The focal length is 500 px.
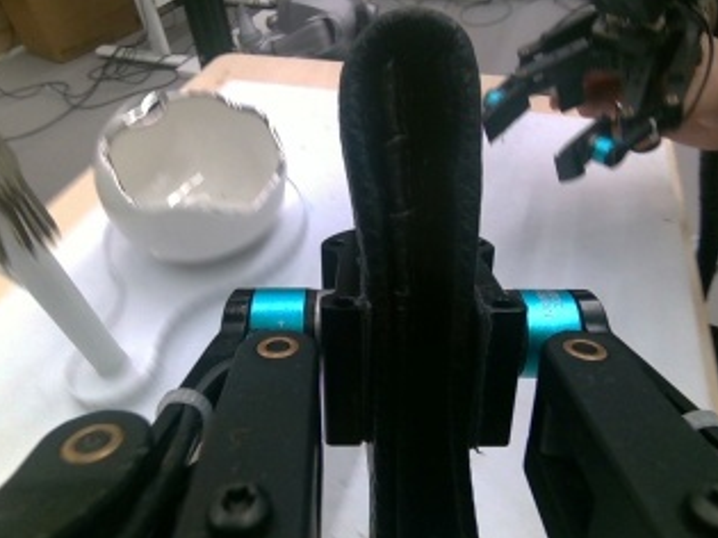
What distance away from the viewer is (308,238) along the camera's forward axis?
0.417 metres

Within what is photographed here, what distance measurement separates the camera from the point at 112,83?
2.050m

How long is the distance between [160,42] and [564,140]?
2.093 meters

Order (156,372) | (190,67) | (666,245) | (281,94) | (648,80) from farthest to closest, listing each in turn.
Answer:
(190,67) > (281,94) > (666,245) > (156,372) > (648,80)

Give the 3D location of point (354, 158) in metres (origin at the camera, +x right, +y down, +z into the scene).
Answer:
(-0.001, -0.018, 0.082)

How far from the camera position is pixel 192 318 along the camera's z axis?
1.191ft

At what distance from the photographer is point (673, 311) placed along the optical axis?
347 millimetres

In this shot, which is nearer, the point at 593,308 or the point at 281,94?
the point at 593,308

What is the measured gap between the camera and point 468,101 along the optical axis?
0.255 ft

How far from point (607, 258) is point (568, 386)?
358 millimetres

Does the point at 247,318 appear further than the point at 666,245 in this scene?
No

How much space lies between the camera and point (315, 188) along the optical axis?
0.464 meters

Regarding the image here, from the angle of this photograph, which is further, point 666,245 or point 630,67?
point 666,245

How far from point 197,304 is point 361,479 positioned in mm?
173

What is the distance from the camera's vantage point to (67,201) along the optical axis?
49.4 centimetres

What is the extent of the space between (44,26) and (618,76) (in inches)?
99.24

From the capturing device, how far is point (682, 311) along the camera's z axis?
0.346 meters

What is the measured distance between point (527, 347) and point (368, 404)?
0.029m

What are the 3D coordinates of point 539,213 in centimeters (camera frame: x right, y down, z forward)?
(15.5, -4.8, 42.4)

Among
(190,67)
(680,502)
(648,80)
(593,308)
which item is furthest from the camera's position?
(190,67)

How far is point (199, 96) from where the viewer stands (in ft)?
1.257

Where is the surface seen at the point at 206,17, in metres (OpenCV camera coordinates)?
(-0.373, -0.616, 1.201)

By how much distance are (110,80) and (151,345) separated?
7.010 ft
